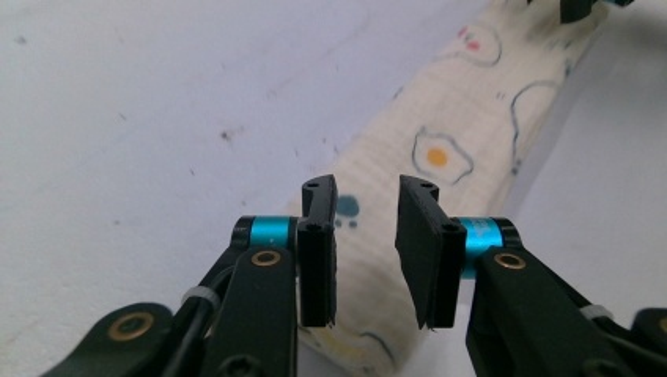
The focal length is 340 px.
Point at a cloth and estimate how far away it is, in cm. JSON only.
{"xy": [450, 137], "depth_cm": 16.6}
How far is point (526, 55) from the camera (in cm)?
21.2
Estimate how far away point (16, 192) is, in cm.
15.4
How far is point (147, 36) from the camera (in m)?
0.224
